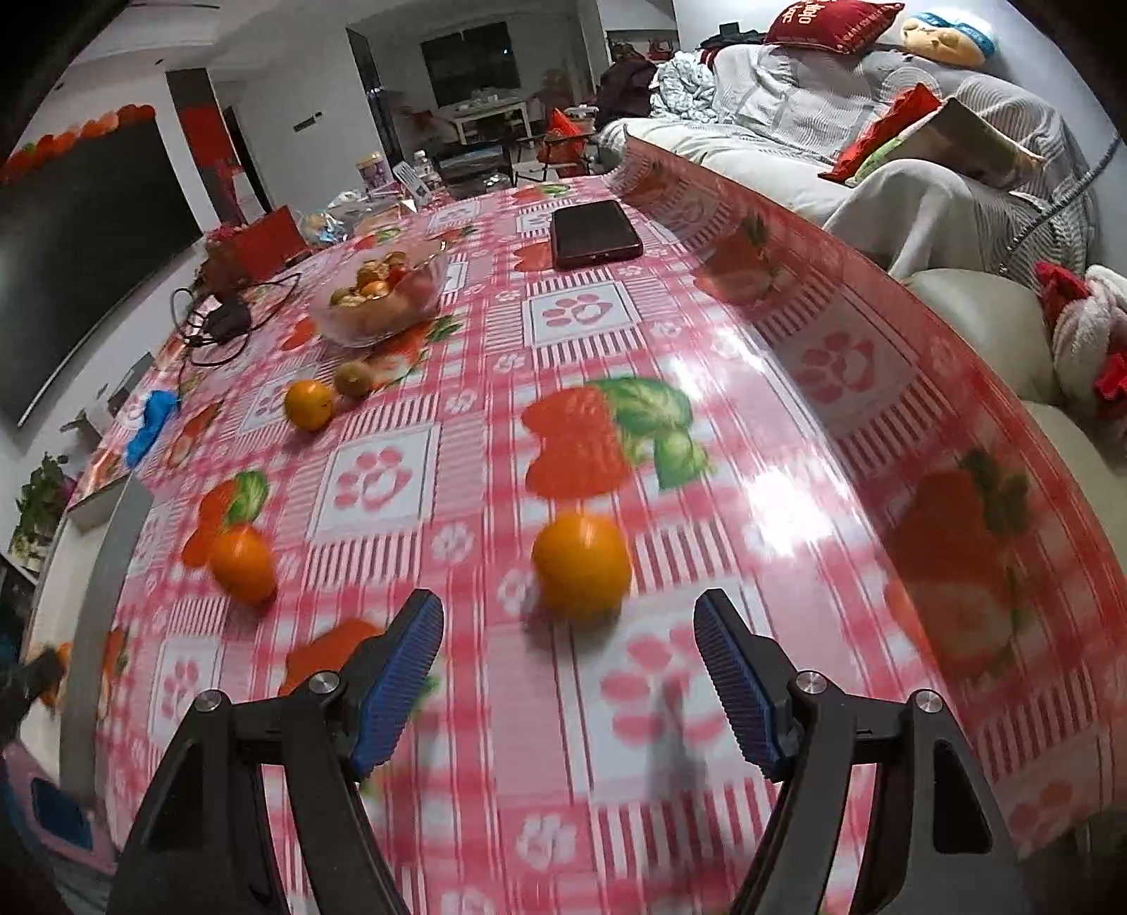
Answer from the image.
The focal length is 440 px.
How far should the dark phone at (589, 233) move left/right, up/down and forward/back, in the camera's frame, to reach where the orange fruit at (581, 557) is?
1.5cm to the left, 25.2cm down, 22.0cm back
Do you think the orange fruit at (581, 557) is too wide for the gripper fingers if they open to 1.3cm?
yes
